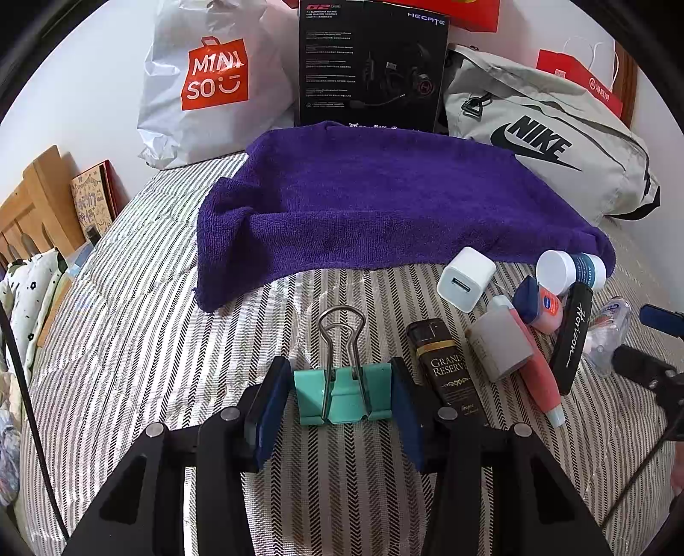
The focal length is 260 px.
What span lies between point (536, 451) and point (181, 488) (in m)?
0.106

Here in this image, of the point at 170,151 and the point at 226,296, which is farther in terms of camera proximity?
the point at 170,151

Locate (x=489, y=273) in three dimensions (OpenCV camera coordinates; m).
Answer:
(0.089, -0.014, 0.136)

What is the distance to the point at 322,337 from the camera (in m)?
0.136

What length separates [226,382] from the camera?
117 millimetres

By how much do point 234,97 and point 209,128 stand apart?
53 millimetres

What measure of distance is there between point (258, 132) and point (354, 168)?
156 millimetres

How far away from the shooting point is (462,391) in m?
0.106

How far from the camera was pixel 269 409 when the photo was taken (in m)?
0.079

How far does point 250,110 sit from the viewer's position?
252mm

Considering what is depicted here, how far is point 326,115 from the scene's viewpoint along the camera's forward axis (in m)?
0.316

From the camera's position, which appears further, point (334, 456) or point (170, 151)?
point (170, 151)

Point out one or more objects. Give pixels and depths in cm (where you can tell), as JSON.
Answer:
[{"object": "pink tube", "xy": [535, 364], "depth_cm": 10.8}, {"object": "white charger cube", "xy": [464, 280], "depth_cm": 13.6}, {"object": "wooden headboard", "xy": [39, 205]}, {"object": "dark Grand Reserve box", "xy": [447, 372], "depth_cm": 11.2}, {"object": "purple towel", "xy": [385, 205]}, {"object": "black Horizon case", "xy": [573, 338]}]

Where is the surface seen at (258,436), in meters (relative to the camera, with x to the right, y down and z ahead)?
(-0.024, 0.042, 0.068)

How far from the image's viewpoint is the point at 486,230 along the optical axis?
149 mm

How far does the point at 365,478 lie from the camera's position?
9.0 cm

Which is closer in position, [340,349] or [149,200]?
[340,349]

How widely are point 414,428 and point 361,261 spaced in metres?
0.109
